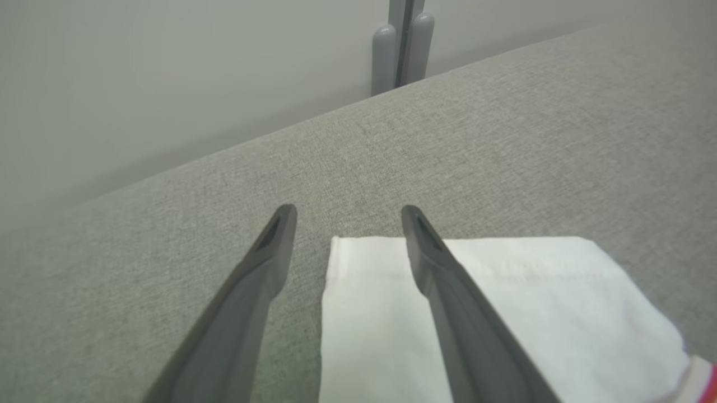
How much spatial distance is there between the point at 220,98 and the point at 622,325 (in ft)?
1.542

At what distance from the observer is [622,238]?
0.119m

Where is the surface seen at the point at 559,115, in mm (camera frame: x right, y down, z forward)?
(121, -49, 162)

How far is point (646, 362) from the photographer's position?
94 millimetres

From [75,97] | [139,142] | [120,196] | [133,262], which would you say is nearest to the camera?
[133,262]

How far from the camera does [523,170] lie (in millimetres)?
141

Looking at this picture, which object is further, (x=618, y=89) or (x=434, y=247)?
(x=618, y=89)

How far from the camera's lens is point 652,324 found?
100 mm

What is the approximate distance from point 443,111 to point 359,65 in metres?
0.304

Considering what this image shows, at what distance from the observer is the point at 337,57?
407 mm

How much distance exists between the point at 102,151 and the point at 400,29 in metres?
0.490

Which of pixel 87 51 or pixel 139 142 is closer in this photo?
pixel 87 51

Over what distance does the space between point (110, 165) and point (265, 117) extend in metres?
0.262

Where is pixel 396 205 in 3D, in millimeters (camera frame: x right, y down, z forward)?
(18, 5, 136)

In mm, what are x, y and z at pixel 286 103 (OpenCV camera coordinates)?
(-119, -151, 445)

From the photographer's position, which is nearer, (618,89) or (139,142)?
(618,89)

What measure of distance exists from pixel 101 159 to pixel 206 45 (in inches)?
10.39

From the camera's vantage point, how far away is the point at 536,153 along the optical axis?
0.147 m

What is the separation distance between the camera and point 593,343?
0.325 feet

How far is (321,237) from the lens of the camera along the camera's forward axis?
0.130m

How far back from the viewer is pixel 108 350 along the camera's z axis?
0.360 ft

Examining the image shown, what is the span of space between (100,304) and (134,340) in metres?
0.028

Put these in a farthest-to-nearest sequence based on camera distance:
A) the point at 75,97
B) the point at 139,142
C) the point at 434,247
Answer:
1. the point at 139,142
2. the point at 75,97
3. the point at 434,247
